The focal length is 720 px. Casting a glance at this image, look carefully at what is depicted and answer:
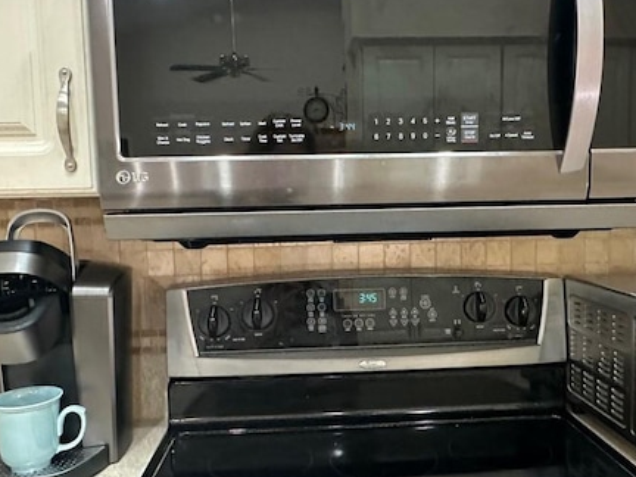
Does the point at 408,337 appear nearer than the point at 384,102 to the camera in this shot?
No

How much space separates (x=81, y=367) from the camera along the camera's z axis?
3.32ft

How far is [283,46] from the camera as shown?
85cm

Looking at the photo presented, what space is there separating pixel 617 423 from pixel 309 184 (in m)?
0.58

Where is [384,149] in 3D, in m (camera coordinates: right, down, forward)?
(0.08, -0.11, 0.87)

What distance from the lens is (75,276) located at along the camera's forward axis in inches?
40.5

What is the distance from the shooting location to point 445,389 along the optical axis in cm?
118

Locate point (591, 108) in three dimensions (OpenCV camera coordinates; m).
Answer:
(0.32, -0.15, 0.84)

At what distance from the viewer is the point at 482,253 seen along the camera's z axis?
4.06 ft

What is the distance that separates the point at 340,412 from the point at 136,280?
0.40 meters

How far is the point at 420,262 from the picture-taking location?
4.02 ft

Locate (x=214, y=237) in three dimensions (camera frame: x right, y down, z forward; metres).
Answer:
(-0.13, 0.00, 0.91)

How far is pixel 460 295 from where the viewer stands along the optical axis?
116 cm

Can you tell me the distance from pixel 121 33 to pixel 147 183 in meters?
0.17

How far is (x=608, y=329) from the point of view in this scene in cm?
106

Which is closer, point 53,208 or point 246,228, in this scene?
point 246,228

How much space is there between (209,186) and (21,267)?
11.2 inches

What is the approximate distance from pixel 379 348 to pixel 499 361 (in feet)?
0.66

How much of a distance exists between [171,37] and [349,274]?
1.59ft

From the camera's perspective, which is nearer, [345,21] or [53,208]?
[345,21]

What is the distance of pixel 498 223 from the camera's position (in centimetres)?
91
